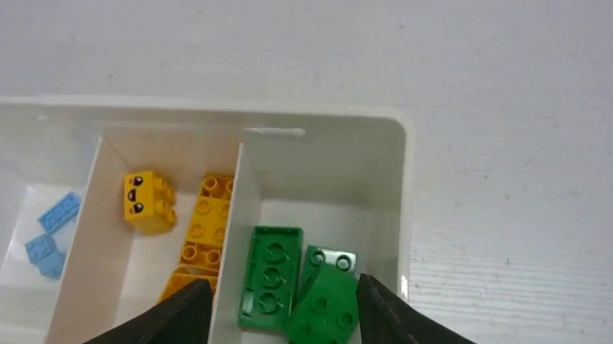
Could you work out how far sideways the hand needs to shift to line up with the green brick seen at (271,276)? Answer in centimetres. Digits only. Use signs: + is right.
-1.1
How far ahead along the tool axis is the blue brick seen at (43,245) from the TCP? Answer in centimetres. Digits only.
9.9
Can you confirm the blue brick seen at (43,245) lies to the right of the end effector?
Nope.
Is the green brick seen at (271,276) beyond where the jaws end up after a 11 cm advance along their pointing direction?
Nope.
